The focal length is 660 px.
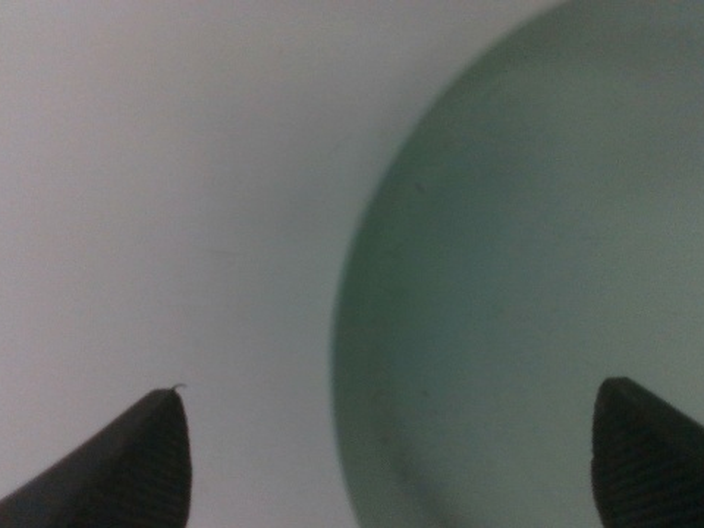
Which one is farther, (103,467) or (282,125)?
(282,125)

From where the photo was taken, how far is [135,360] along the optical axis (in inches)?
6.50

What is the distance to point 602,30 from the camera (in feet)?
0.55

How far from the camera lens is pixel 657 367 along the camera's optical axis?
17.1 cm

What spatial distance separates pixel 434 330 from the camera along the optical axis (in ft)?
0.55

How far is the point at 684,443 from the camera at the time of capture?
89 millimetres

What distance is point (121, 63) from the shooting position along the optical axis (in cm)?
16.2

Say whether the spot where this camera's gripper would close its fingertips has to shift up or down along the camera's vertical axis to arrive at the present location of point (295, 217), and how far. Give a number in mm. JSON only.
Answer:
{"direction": "up", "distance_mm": 41}

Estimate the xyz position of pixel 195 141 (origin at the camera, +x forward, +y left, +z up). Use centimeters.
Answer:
(16.4, 3.8, 3.0)

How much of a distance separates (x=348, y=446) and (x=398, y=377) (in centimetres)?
2.1

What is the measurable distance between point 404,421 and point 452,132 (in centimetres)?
7.4

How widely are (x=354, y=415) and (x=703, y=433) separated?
9.0cm

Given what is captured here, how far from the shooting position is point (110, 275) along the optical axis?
0.16 meters

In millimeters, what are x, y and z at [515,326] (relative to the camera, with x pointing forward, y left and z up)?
(169, -42, -16)

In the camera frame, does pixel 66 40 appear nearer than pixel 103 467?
No

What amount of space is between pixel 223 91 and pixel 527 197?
8.0 cm

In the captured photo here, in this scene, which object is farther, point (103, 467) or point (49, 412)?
point (49, 412)

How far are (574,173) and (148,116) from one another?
4.19 inches

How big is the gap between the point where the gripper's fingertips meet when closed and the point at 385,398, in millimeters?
48

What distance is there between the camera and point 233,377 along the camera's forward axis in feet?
0.55

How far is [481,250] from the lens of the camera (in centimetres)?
16.7

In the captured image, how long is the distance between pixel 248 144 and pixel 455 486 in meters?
0.10

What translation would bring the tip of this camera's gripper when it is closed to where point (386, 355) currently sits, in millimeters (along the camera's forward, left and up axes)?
(48, -1, 6)

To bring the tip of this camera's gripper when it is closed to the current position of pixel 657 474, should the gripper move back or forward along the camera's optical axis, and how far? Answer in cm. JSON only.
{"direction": "back", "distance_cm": 2.5}

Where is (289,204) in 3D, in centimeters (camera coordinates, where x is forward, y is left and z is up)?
(16.6, 1.6, 1.5)
